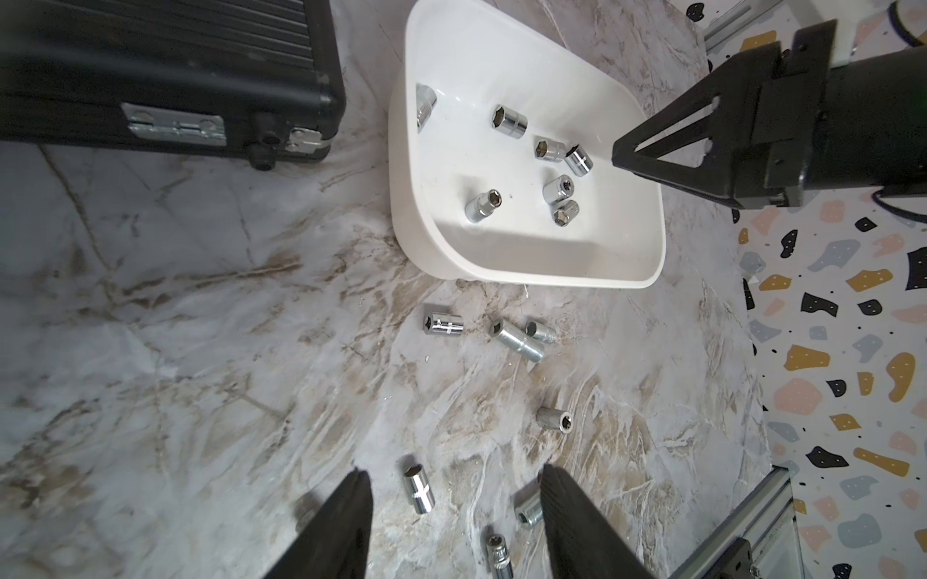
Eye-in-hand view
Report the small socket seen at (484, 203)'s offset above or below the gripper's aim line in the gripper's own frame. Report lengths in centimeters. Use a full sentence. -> The up/down move of the end effector in its own frame that lines it up with the small socket seen at (484, 203) is 4.0 cm up.
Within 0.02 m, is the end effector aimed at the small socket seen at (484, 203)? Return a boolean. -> false
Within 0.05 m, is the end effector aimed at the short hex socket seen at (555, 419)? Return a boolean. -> false
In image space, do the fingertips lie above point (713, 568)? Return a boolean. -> True.
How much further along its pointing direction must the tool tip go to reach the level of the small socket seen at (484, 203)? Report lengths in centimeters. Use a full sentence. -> Counting only the direction the gripper points, the small socket seen at (484, 203) is ahead of the jaw tips by 18.1 cm.
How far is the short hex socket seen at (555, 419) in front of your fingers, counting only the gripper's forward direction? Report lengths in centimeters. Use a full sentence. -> In the gripper's forward direction, the gap from the tips to the short hex socket seen at (555, 419) measures 13.2 cm.
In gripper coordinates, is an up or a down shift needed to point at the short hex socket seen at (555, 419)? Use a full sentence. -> To aim directly at the short hex socket seen at (555, 419), the end effector must shift, in its own frame, down.
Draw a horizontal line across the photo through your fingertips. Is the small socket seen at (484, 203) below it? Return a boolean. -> False.
